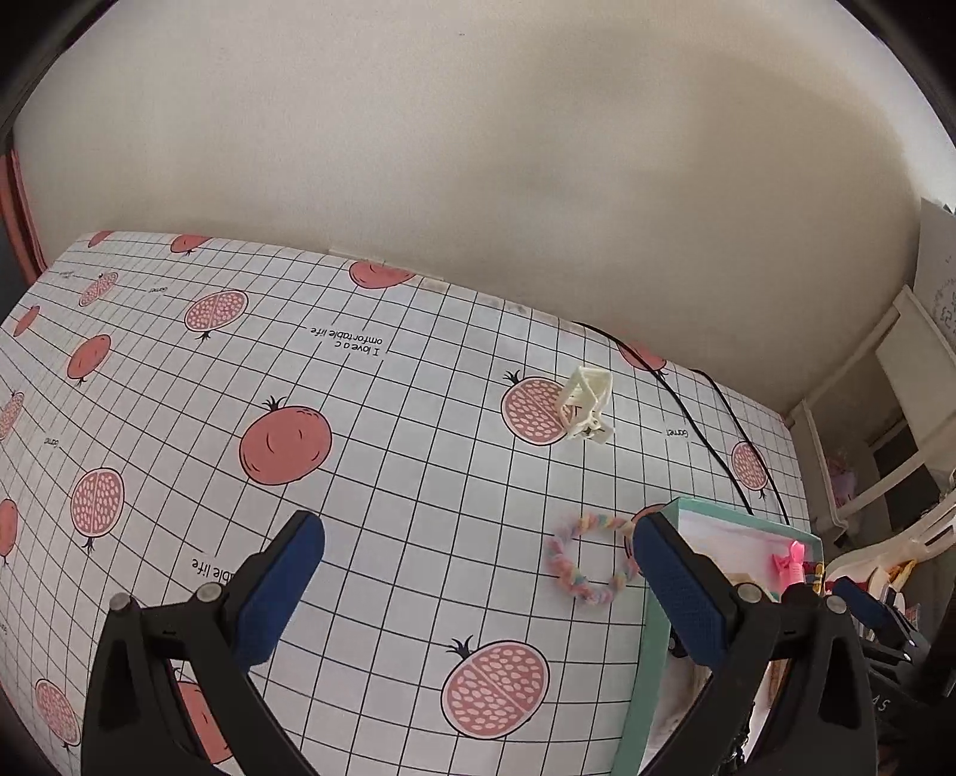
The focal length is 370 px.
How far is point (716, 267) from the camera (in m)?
0.34
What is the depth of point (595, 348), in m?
0.35
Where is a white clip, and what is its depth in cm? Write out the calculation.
Location: (579, 405)
Opposite edges: (583, 366), (584, 436)
Apparent size = √((584 − 583)² + (436 − 366)²) = 70 px
Physical size ≈ 5.2 cm
Depth = focal length × physical size ÷ apparent size = 370 × 5.2 ÷ 70 = 27.5 cm
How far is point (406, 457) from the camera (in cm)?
24.9
